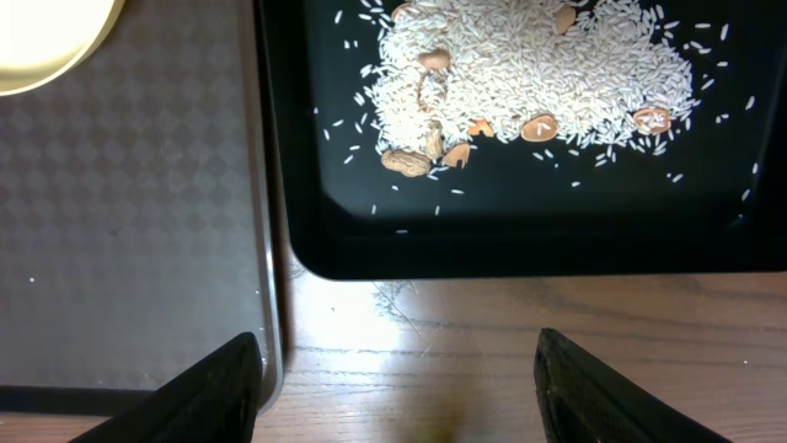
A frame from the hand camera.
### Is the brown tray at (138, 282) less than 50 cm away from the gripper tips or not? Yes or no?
Yes.

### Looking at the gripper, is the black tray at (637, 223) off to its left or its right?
Right.

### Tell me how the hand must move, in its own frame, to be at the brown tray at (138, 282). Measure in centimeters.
16.7 cm to the left; 7.5 cm down; 14.8 cm forward.

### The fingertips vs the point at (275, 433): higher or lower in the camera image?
Higher.

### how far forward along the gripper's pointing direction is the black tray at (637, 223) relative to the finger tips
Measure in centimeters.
14.1 cm.

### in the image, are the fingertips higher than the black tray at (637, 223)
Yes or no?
No.

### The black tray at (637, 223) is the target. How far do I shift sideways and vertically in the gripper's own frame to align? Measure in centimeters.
14.5 cm to the right; 2.8 cm down.

